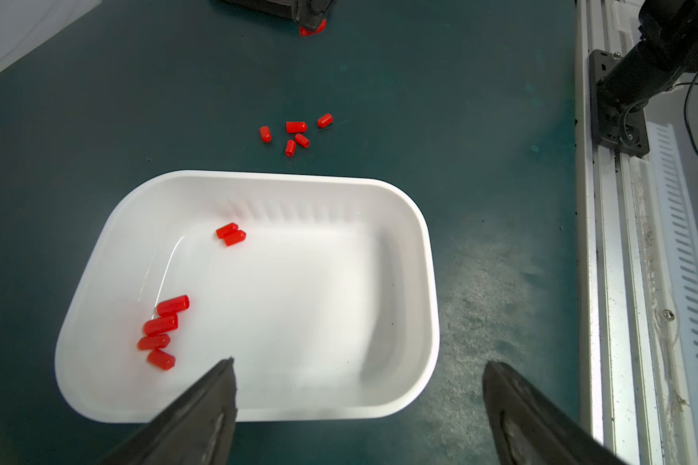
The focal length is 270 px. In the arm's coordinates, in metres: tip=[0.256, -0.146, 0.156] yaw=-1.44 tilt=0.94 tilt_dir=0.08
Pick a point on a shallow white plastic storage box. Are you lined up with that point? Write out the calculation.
Shallow white plastic storage box: pixel (314, 300)
Where the gripper would land if lowered vertically: (352, 374)
Gap right in the picture ≈ -0.036 m
Gap up in the picture ≈ 0.057 m
Picture right, in the arm's axes = (cos(yaw), sin(yaw)) = (cos(-1.44), sin(-1.44)) = (0.130, -0.991)
Picture up, in the arm's axes = (-sin(yaw), cos(yaw)) = (0.991, 0.130)
Move = gap right × picture right + gap up × picture up = -0.036 × (0.130, -0.991) + 0.057 × (0.991, 0.130) = (0.052, 0.043) m
New position = tip + move = (0.256, -0.146) + (0.052, 0.043) = (0.308, -0.103) m
Length of the move = √(0.052² + 0.043²) = 0.067 m
Lined up (within 0.02 m)? 0.067 ≥ 0.02, so no
